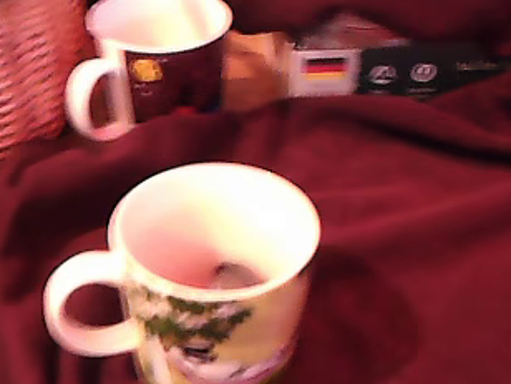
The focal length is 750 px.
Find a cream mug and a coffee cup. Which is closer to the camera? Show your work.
Cream mug: pixel (211, 243), depth ~ 35.0 cm
Coffee cup: pixel (160, 35), depth ~ 47.9 cm
Compare the depths: 35.0 < 47.9
Answer: cream mug
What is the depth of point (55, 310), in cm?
29.7
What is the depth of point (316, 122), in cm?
48.1
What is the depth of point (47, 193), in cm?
38.5
